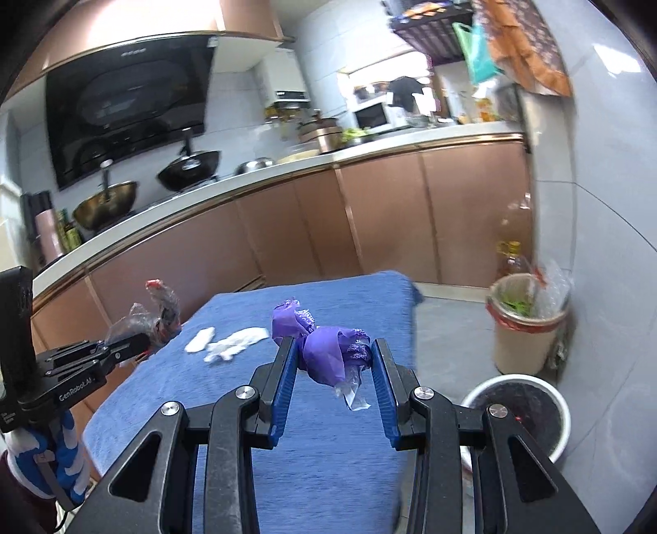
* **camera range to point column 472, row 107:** 40in
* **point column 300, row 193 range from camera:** 41in
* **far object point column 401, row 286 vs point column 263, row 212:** point column 263, row 212
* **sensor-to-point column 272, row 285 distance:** 38in
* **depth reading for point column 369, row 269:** 55in
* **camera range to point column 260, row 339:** 18in
